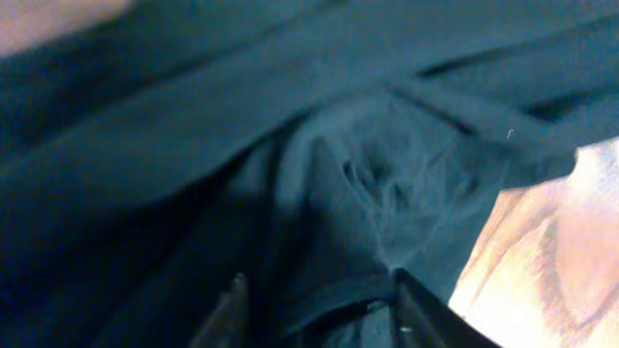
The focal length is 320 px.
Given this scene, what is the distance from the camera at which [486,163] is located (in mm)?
137

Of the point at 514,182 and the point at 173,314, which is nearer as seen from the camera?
the point at 173,314

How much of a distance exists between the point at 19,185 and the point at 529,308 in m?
0.20

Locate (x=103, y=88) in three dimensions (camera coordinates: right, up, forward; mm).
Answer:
(-73, 30, 108)

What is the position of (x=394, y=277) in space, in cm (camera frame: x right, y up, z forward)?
(2.3, -2.9, 8.9)

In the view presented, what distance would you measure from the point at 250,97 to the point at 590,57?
0.451 feet

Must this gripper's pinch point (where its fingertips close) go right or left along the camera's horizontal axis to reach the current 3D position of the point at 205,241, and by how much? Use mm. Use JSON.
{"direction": "left", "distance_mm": 33}

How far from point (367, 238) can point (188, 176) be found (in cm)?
6.1

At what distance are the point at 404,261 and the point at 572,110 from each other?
9.1cm

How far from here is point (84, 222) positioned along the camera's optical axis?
0.10 metres

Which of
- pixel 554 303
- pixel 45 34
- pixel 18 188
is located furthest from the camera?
pixel 554 303

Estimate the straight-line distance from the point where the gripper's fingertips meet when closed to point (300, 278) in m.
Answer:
0.006

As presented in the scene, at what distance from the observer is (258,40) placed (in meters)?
0.11

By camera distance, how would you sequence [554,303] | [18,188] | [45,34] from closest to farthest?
[18,188], [45,34], [554,303]

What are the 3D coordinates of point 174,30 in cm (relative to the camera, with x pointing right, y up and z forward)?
(-5.0, 5.3, 11.4)

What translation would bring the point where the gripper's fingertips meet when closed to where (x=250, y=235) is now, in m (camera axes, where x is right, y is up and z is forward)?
(-0.019, 0.014, 0.005)

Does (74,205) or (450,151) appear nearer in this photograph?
(74,205)

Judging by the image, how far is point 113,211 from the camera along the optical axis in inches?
3.89

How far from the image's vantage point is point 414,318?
72mm

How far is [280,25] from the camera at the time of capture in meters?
0.11

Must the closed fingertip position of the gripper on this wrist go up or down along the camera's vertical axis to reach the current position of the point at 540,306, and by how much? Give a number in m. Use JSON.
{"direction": "down", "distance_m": 0.028}

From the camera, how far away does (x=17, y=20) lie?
0.12 metres

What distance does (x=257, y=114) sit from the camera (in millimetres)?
108

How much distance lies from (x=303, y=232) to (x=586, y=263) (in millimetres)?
155

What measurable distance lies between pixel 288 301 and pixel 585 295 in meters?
0.16

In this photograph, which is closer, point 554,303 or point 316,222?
point 316,222

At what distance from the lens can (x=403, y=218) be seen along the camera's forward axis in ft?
0.40
